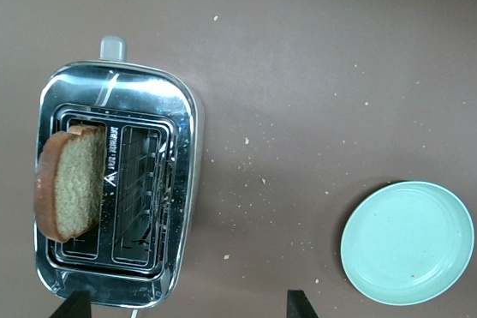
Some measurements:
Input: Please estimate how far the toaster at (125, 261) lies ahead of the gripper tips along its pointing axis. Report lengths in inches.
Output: 6.6
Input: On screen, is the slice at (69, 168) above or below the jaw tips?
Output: above
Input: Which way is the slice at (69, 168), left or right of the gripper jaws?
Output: left
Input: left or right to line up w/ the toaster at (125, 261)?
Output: left
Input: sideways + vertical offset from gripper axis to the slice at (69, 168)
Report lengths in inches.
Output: 4.4 left, 2.1 up
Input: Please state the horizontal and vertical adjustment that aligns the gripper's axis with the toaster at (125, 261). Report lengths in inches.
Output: 3.0 left, 1.7 down
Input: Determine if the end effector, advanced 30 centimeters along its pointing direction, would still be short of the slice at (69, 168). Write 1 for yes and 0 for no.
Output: 0
